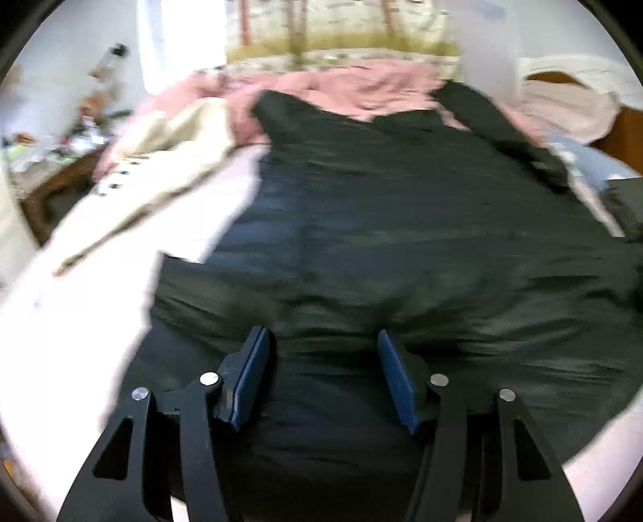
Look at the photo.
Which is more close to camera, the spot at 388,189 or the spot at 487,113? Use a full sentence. Between the spot at 388,189 and the spot at 487,113, the one closer to the camera is the spot at 388,189.
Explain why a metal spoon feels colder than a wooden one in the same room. Metal conducts heat away from your hand faster than wood does.
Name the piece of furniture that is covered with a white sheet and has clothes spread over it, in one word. Bed
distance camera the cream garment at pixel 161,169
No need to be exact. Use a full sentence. From the lens, the cream garment at pixel 161,169 is about 38 cm away.
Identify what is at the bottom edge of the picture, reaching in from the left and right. Two black gripper jaws
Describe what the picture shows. A pair of black grippers with blue pads is positioned over a large black garment spread on a bed, with a cream garment and crumpled pink fabric behind it.
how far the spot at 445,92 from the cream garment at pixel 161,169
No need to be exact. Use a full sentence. As the crow flies, the spot at 445,92 to the cream garment at pixel 161,169 is 72 cm.
